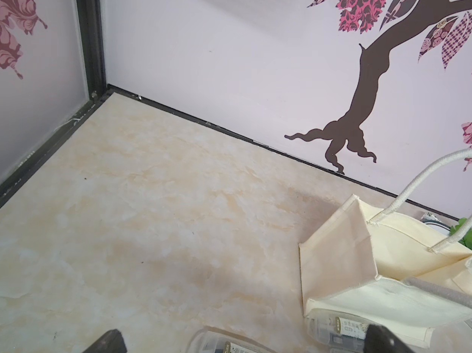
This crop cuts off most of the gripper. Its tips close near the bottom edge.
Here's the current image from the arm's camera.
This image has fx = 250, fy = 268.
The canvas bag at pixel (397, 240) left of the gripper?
No.
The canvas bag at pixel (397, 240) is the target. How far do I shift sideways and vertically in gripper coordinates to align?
Right: 0.260 m, down: 0.158 m.
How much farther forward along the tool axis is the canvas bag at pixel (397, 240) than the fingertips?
About 0.290 m.
